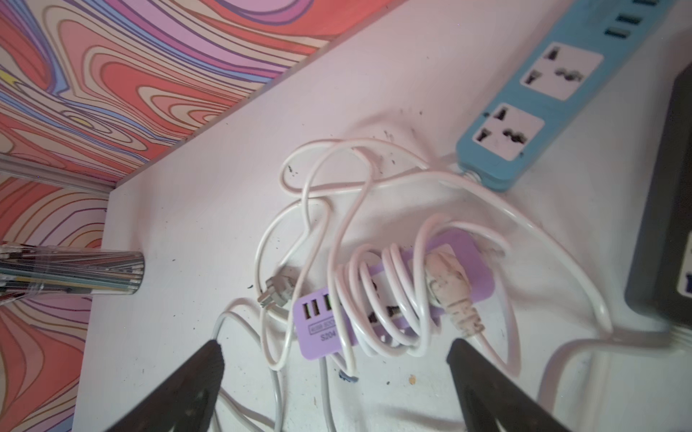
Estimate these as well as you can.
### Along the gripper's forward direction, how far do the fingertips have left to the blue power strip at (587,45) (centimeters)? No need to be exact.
About 15 cm along the axis.

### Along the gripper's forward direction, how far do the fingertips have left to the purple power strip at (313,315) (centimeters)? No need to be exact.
About 9 cm along the axis.

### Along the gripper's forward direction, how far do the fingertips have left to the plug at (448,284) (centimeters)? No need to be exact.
About 5 cm along the axis.

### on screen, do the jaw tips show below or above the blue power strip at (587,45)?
The jaw tips appear below the blue power strip at (587,45) in the picture.

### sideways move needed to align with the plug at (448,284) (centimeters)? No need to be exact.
That's 7 cm right.

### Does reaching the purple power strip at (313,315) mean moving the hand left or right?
My answer: left.

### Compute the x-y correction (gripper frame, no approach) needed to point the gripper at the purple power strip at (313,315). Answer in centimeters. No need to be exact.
It's 2 cm left and 8 cm down in the gripper's frame.

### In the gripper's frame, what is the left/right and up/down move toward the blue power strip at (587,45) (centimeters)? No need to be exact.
In the gripper frame, pointing the fingers straight at the blue power strip at (587,45) calls for a shift of 19 cm right and 11 cm up.

